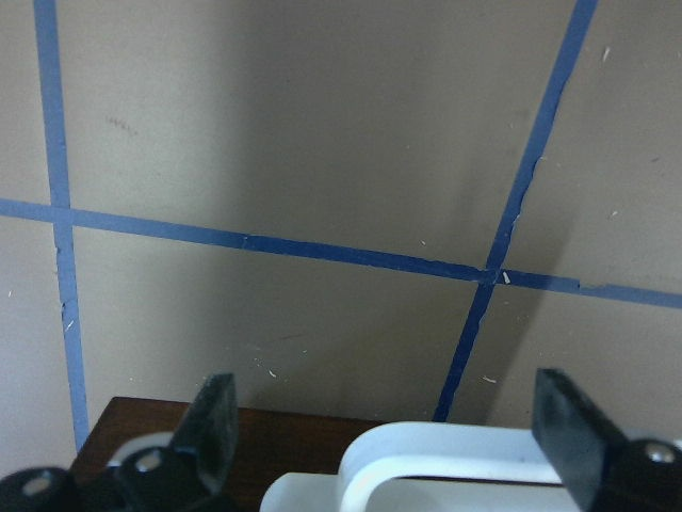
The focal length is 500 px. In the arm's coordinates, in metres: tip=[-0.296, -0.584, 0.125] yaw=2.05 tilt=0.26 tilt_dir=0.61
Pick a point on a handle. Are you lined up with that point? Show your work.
Handle: at (448, 453)
Where the gripper would land: (366, 221)
Offset right in the picture: about 0.021 m
Offset up in the picture: about -0.033 m
Picture right, in the arm's axes = (cos(yaw), sin(yaw)) = (cos(2.05), sin(2.05)) = (-0.461, 0.887)
Picture up, in the arm's axes = (-sin(yaw), cos(yaw)) = (-0.887, -0.461)
Move = offset right * picture right + offset up * picture up = 0.021 * (-0.461, 0.887) + (-0.033) * (-0.887, -0.461) = (0.020, 0.034) m
Target = tip + move = (-0.296, -0.584) + (0.020, 0.034) = (-0.276, -0.550) m
Length of the move = sqrt(0.020^2 + 0.034^2) = 0.039 m
Lined up (within 0.02 m)? 0.039 >= 0.02, so no
